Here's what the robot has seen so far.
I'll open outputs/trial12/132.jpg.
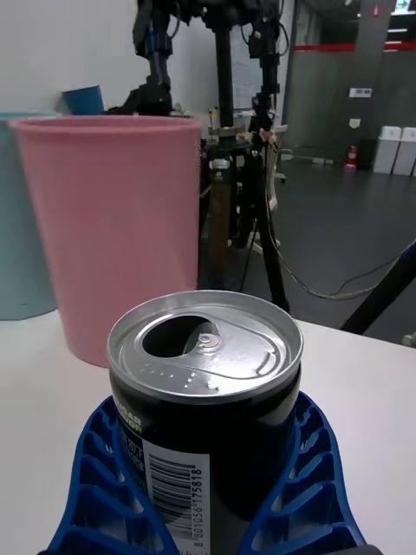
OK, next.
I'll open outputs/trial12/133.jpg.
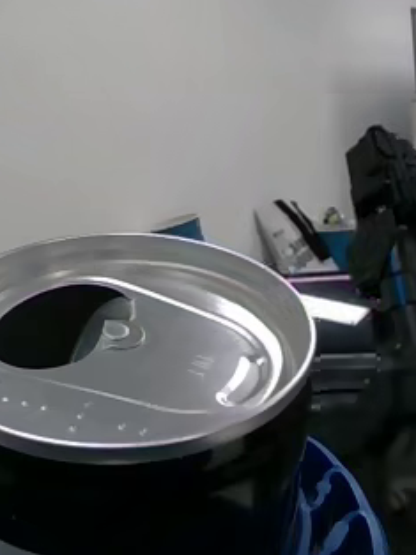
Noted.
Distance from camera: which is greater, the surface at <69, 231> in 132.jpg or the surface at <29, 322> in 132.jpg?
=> Seen from the camera, of the surface at <69, 231> in 132.jpg and the surface at <29, 322> in 132.jpg the further one is the surface at <29, 322> in 132.jpg.
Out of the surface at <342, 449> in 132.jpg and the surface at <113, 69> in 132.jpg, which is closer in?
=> Comparing the surface at <342, 449> in 132.jpg and the surface at <113, 69> in 132.jpg, the smaller distance from the camera belongs to the surface at <342, 449> in 132.jpg.
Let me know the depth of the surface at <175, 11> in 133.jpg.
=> As far as I can tell, the surface at <175, 11> in 133.jpg is 221cm from the camera.
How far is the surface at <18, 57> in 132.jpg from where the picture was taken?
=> The estimated depth of the surface at <18, 57> in 132.jpg from the camera is 151cm.
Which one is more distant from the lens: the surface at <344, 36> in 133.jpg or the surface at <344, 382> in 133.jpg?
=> As for the surface at <344, 36> in 133.jpg and the surface at <344, 382> in 133.jpg, the farther away is the surface at <344, 36> in 133.jpg.
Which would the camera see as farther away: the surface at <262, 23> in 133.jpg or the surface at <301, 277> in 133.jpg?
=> Comparing how far the surface at <262, 23> in 133.jpg and the surface at <301, 277> in 133.jpg are from the camera, the farther is the surface at <262, 23> in 133.jpg.
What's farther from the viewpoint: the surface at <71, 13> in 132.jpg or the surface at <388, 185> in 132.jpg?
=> Between the surface at <71, 13> in 132.jpg and the surface at <388, 185> in 132.jpg, the object deeper in the scene is the surface at <388, 185> in 132.jpg.
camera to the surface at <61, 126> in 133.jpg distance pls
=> The surface at <61, 126> in 133.jpg is at a depth of 181cm.
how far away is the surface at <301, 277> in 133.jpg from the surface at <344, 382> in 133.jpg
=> A string stretched from the surface at <344, 382> in 133.jpg to the surface at <301, 277> in 133.jpg would measure 39cm.
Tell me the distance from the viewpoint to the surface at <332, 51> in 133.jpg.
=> The surface at <332, 51> in 133.jpg appears at a camera distance of 310cm.
